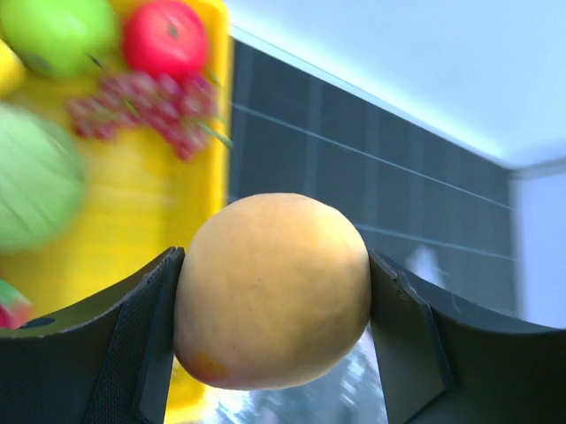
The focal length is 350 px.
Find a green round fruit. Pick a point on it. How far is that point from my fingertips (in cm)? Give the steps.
Where the fingertips would meet: pixel (276, 256), depth ≈ 14.9 cm
Green round fruit: pixel (42, 167), depth ≈ 21.7 cm
Forward = object depth - fingertip depth = 21.7 - 14.9 = 6.8 cm
Right of the fingertips ≈ -14.9 cm
Down from the fingertips ≈ -4.8 cm
Total distance = √(forward² + right² + down²) = √(6.8² + (-14.9)² + (-4.8)²) = 17.1 cm
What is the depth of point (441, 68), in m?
0.464
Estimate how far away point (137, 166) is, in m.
0.321
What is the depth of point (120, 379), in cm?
8.3
